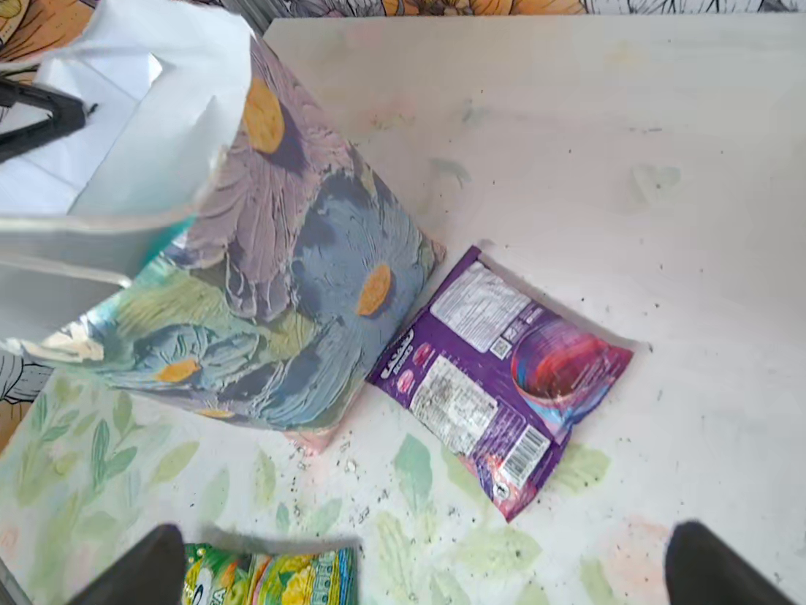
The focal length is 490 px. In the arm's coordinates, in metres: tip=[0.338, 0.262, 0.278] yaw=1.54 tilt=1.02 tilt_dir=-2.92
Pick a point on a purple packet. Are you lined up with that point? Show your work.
Purple packet: at (491, 367)
Going straight down, the gripper lands at: (585, 556)
Error right in the picture: about -0.043 m
Error up in the picture: about 0.111 m
Picture right, in the arm's axes = (cos(yaw), sin(yaw)) = (cos(1.54), sin(1.54)) = (0.031, 1.000)
Picture up, in the arm's axes = (-sin(yaw), cos(yaw)) = (-1.000, 0.031)
Move = error right * picture right + error up * picture up = -0.043 * (0.031, 1.000) + 0.111 * (-1.000, 0.031) = (-0.112, -0.040) m
New position = tip + move = (0.338, 0.262) + (-0.112, -0.040) = (0.226, 0.222) m
Length of the move = sqrt((-0.112)^2 + (-0.040)^2) = 0.119 m
Lined up (within 0.02 m)? 0.119 >= 0.02, so no
